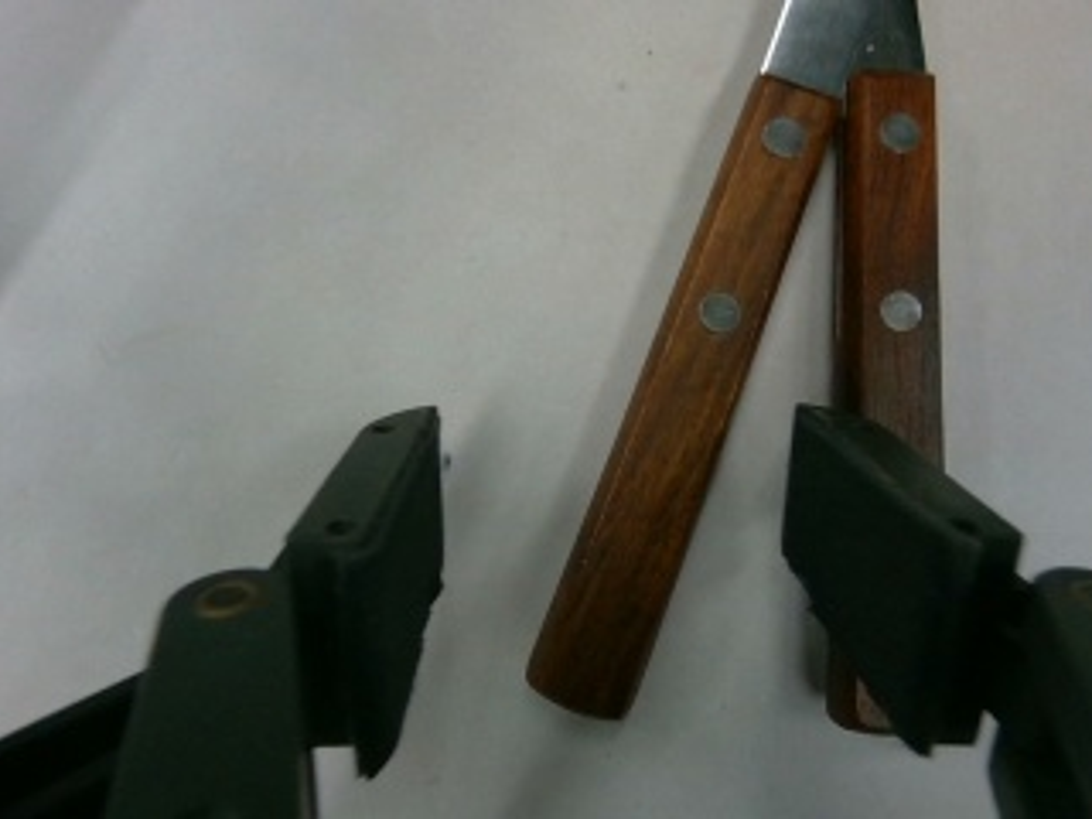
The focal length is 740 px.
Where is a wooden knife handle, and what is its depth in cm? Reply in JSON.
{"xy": [687, 394], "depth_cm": 10.9}
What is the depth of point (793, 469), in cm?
10.0
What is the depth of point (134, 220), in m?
0.120
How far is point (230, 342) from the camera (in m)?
0.119
